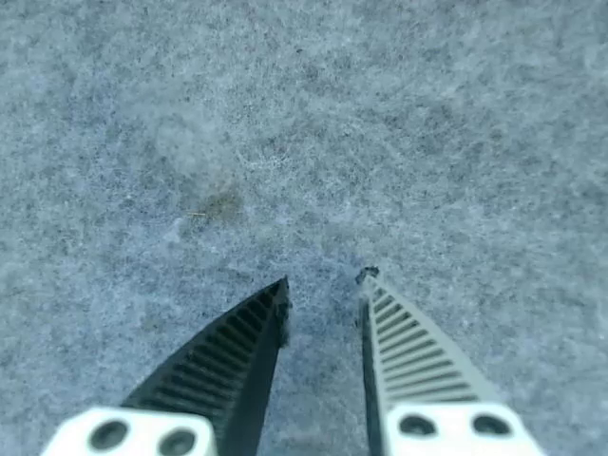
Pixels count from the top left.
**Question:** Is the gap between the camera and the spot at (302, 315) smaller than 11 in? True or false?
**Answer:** true

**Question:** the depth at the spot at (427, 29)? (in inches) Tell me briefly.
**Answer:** That's 5.2 in.

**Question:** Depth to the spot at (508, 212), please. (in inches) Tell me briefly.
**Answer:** Maybe 4.8 in.

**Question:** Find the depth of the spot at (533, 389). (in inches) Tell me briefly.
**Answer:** The spot at (533, 389) sits about 4.7 in away.

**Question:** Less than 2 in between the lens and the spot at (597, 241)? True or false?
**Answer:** false

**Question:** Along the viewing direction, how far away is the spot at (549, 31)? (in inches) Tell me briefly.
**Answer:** It's roughly 4.9 in from the lens.

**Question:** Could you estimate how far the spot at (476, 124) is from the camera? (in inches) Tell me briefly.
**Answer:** About 5.0 in from the camera.

